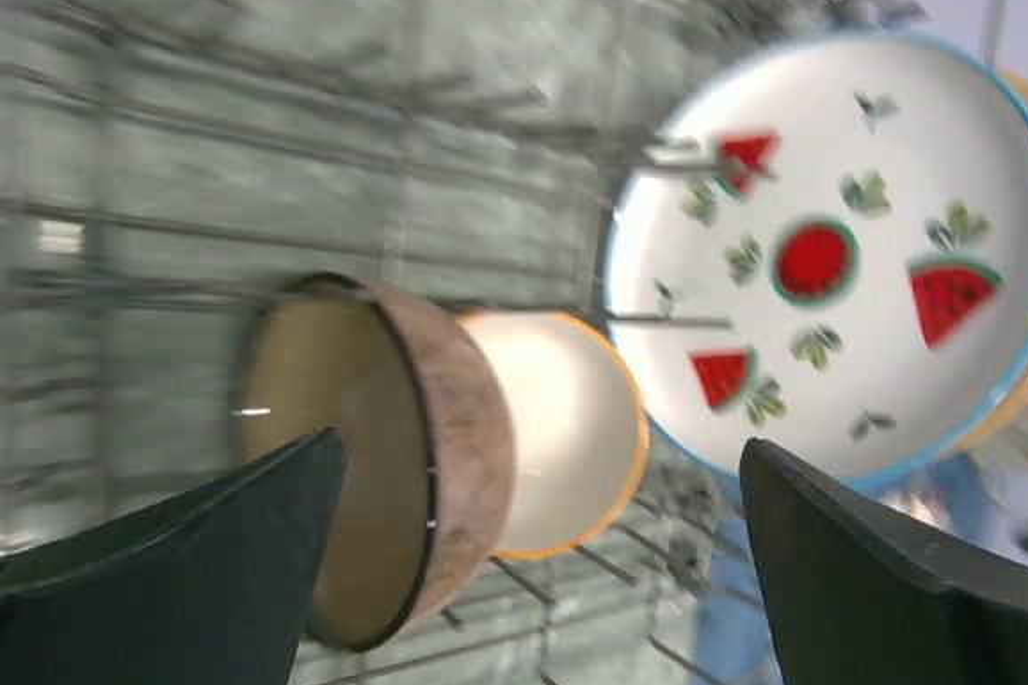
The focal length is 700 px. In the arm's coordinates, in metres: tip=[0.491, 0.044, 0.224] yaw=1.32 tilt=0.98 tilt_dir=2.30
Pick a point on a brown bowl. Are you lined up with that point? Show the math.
Brown bowl: pixel (452, 486)
Where the gripper would land if it went straight down: (288, 371)
Offset right in the image ~ 0.013 m
Offset up in the image ~ -0.024 m
Image right, in the arm's axes = (cos(yaw), sin(yaw)) = (cos(1.32), sin(1.32)) = (0.248, 0.969)
Image up, in the arm's axes = (-sin(yaw), cos(yaw)) = (-0.969, 0.248)
Move = offset right * image right + offset up * image up = 0.013 * (0.248, 0.969) + (-0.024) * (-0.969, 0.248) = (0.026, 0.007) m
Target = tip + move = (0.491, 0.044) + (0.026, 0.007) = (0.517, 0.051) m
Length of the move = sqrt(0.026**2 + 0.007**2) = 0.027 m
Lined up (within 0.02 m)? 0.027 >= 0.02, so no
